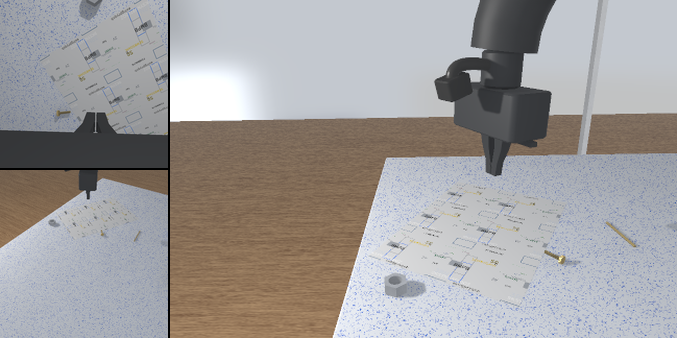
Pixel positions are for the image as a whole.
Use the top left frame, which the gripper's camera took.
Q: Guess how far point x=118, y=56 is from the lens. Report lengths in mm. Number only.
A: 206
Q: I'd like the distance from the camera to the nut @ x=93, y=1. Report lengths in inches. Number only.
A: 7.0
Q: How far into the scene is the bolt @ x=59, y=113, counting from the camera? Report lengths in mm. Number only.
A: 239
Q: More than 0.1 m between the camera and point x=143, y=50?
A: Yes
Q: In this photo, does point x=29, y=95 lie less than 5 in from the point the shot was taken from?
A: No
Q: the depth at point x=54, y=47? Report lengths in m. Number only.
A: 0.215
